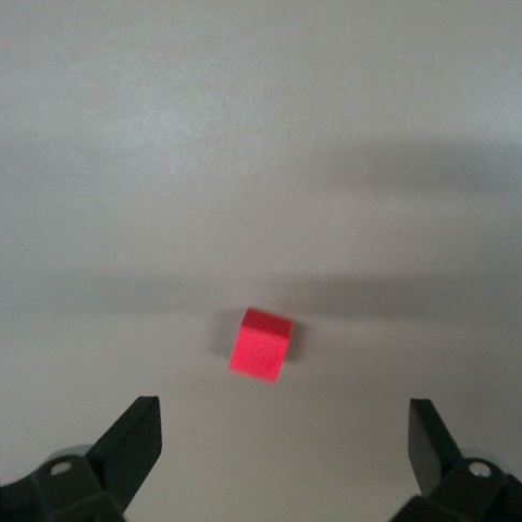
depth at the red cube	28.1 centimetres.
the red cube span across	3.3 centimetres.
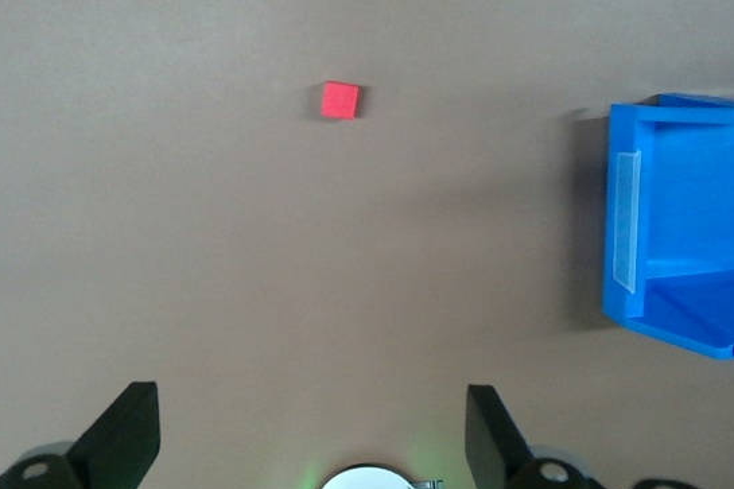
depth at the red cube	55.8 centimetres.
